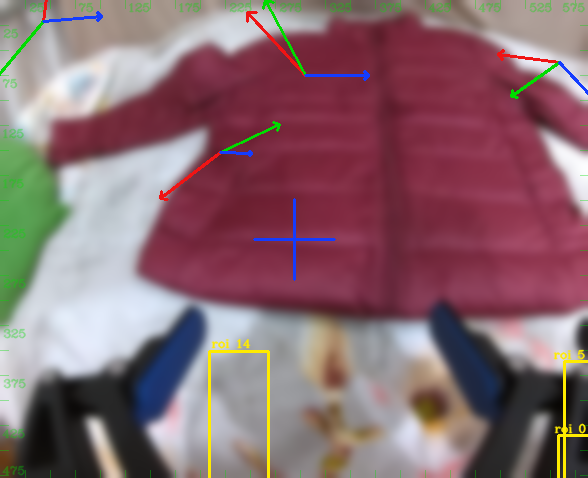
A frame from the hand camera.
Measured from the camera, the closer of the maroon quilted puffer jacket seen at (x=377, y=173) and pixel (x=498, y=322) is pixel (x=498, y=322).
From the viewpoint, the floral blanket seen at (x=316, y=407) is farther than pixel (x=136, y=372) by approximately 13 cm.
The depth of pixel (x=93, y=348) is 25 cm.
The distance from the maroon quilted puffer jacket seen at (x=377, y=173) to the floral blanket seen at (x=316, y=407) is 23 cm.
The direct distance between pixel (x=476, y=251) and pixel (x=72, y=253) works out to 51 cm.
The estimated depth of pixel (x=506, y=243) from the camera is 21 cm.
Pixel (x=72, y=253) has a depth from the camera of 33 cm.
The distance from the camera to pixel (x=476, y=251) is 21 cm.
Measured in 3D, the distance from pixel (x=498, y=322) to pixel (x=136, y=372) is 27 cm.
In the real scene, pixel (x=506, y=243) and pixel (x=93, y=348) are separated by 44 cm, point to point.
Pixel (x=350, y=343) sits 22 cm from the camera.
